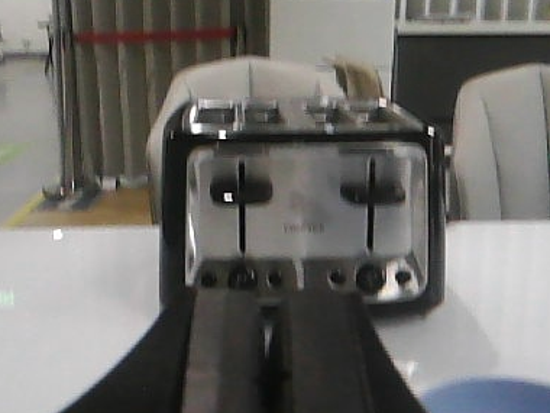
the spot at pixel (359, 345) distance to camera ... 102 mm
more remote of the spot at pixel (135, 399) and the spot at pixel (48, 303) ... the spot at pixel (48, 303)
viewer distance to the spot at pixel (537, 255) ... 829 mm
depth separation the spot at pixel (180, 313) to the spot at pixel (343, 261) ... 531 mm
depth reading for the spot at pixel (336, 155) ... 615 mm
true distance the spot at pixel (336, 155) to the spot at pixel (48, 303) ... 318 mm
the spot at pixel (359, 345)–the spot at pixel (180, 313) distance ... 27 mm
